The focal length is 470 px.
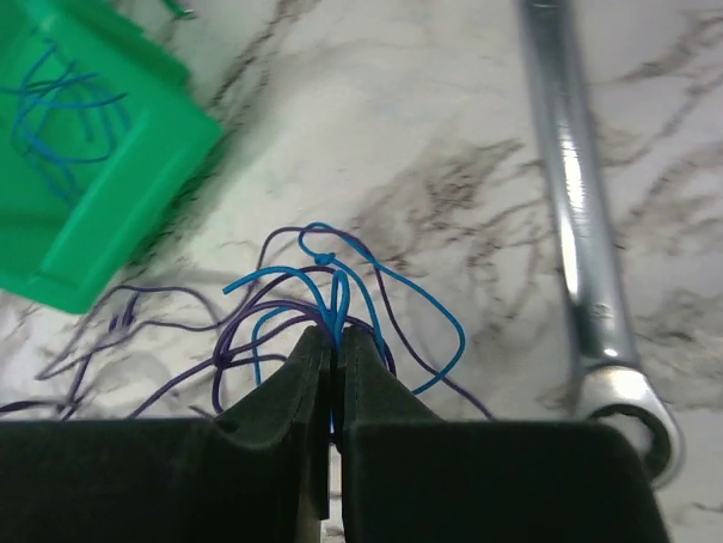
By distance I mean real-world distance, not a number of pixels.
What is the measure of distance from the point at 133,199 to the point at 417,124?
0.414ft

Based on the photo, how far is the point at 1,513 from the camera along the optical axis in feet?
0.098

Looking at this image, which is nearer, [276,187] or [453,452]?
[453,452]

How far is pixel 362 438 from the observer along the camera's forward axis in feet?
0.110

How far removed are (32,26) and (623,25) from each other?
30.7 cm

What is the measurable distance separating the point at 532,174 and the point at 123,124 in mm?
208

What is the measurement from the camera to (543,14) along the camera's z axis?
17.2cm

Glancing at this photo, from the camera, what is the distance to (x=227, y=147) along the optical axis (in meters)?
0.228

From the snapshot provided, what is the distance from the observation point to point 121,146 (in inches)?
7.63

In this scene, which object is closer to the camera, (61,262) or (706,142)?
(706,142)

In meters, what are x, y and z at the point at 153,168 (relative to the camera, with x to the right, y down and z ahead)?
(-0.088, -0.044, 0.198)

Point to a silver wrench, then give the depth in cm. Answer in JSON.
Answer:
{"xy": [571, 203], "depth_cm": 17.0}

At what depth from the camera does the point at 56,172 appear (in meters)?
0.266

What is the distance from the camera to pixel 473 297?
0.187 meters

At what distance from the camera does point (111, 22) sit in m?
0.187

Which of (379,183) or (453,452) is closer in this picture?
(453,452)

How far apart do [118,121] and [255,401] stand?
223mm

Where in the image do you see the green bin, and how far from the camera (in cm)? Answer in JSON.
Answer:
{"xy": [57, 132], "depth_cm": 26.6}

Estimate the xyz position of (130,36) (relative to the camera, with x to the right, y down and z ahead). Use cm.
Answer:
(-9.7, -9.8, 19.5)
